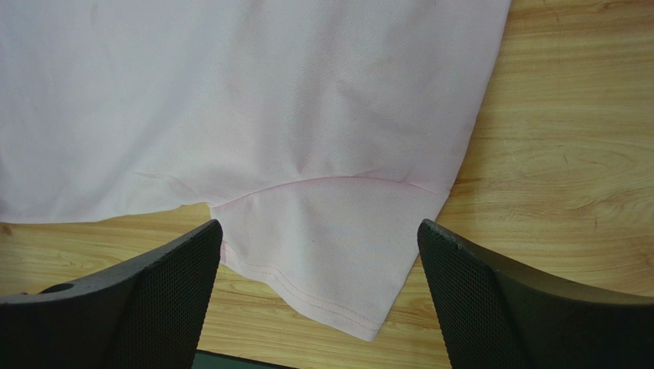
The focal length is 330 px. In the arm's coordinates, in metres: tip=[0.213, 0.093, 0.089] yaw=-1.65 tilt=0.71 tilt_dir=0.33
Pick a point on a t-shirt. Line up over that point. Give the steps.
T-shirt: pixel (280, 111)
Spot straight below the gripper: (363, 179)
Offset right in the picture ≈ -0.061 m
Offset up in the picture ≈ 0.045 m
Picture right, in the arm's axes = (cos(yaw), sin(yaw)) = (cos(-1.65), sin(-1.65)) = (-0.079, -0.997)
Picture up, in the arm's axes = (-sin(yaw), cos(yaw)) = (0.997, -0.079)
Move = offset right · picture right + offset up · picture up = -0.061 · (-0.079, -0.997) + 0.045 · (0.997, -0.079) = (0.050, 0.057) m
New position = tip + move = (0.213, 0.093) + (0.050, 0.057) = (0.263, 0.150) m
Length of the move = √(0.050² + 0.057²) = 0.076 m
Already lined up (within 0.02 m)? 0.076 ≥ 0.02, so no
